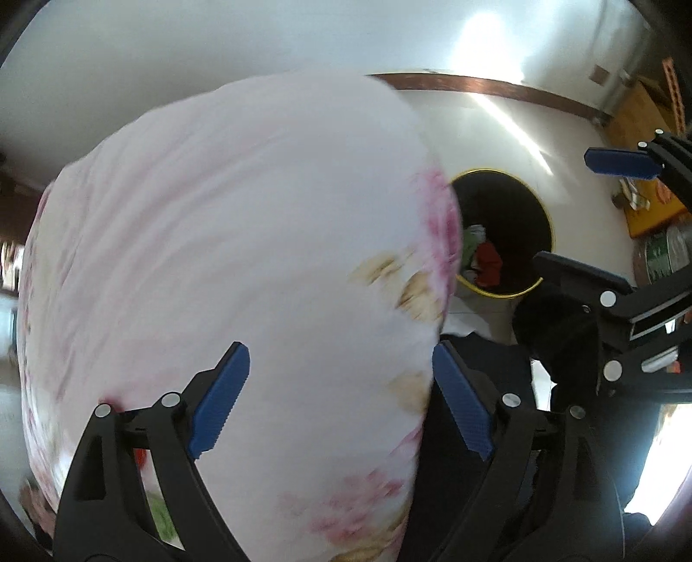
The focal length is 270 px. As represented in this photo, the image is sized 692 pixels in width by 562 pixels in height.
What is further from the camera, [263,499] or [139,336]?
[139,336]

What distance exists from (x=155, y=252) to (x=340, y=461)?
21.0cm

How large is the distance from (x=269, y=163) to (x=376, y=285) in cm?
11.4

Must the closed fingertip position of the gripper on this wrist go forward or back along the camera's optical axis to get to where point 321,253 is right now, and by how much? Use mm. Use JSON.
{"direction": "forward", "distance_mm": 32}

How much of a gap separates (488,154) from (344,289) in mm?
841

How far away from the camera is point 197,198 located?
0.180 m

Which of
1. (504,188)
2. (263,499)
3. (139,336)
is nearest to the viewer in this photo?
(263,499)

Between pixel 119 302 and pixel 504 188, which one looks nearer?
pixel 119 302

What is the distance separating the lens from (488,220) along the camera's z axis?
0.593m

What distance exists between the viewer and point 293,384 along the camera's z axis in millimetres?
151

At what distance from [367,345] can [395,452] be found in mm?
71

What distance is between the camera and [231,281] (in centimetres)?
16.8

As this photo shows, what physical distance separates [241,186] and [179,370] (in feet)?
0.478

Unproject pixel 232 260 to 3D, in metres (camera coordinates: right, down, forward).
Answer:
(-0.073, -0.013, 0.169)

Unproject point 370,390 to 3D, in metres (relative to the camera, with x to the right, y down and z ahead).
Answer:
(0.017, 0.064, 0.145)

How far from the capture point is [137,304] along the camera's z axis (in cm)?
18.2

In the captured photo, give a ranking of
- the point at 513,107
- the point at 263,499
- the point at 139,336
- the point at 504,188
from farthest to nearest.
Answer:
the point at 513,107, the point at 504,188, the point at 139,336, the point at 263,499

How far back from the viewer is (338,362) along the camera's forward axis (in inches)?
5.86

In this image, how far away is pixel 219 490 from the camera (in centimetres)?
14.7

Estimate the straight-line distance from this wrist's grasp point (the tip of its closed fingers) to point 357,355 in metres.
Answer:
0.022

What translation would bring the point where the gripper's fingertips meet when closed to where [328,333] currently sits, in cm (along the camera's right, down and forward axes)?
(-0.8, -0.3, 2.3)

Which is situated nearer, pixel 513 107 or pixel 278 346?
pixel 278 346

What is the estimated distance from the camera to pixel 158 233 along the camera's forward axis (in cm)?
18.4

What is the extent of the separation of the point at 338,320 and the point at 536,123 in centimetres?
111.1

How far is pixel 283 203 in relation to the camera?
0.167 m

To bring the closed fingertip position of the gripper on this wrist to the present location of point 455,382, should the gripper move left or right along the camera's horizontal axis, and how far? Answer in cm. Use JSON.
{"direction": "right", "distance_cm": 4.3}

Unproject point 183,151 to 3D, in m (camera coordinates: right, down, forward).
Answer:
(-0.138, -0.112, 0.184)
